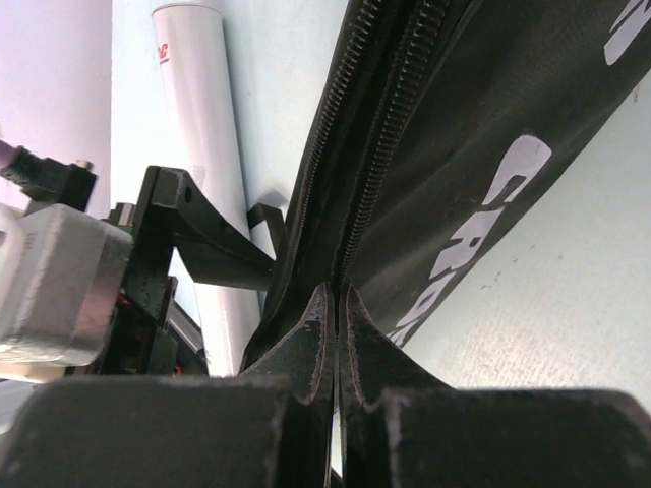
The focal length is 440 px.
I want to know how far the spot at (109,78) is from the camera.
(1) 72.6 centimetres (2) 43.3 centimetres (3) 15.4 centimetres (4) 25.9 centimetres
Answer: 1
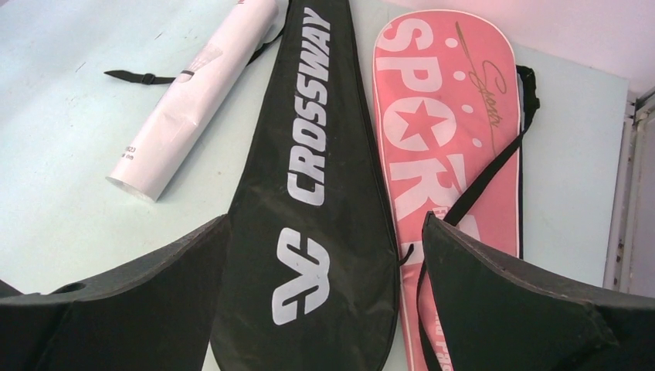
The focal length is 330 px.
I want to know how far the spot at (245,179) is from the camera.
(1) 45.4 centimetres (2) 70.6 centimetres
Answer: 1
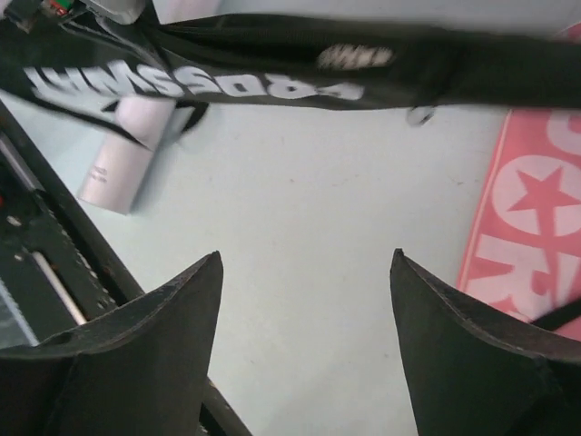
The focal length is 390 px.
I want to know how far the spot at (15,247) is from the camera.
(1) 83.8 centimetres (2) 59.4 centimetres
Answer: 2
